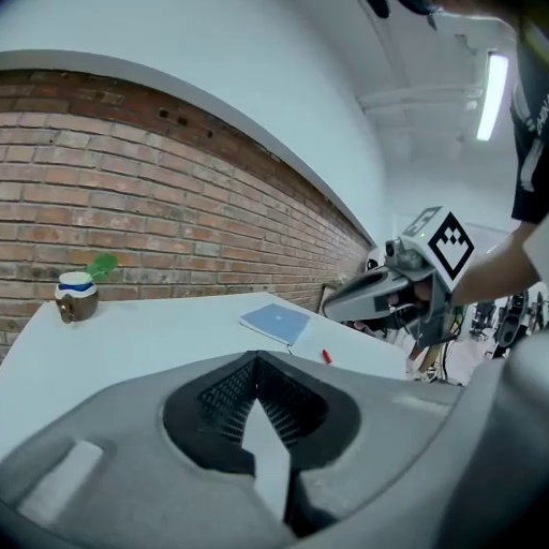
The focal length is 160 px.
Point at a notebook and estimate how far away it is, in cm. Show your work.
Position in the image: (275, 322)
Edge pixels: (256, 310), (301, 332)
Size in the image = √((301 − 256)² + (332 − 310)²) = 50 px
Real size ≈ 14.9 cm
Distance from the camera = focal length × real size / size in the image = 160 × 14.9 / 50 = 47.7 cm
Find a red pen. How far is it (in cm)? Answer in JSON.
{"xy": [327, 357], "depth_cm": 31.2}
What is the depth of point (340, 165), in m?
1.009
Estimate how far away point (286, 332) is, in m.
0.401
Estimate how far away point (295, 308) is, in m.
0.617
